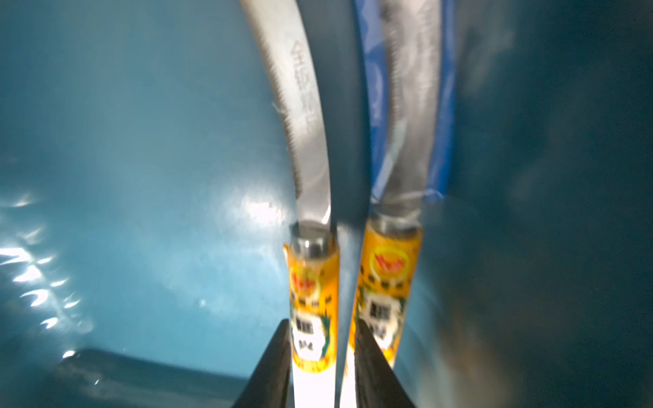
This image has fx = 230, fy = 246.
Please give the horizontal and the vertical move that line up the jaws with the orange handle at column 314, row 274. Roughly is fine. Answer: left by 0 cm, then up by 3 cm
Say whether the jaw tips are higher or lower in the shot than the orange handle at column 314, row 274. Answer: lower
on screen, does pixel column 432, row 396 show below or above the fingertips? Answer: below
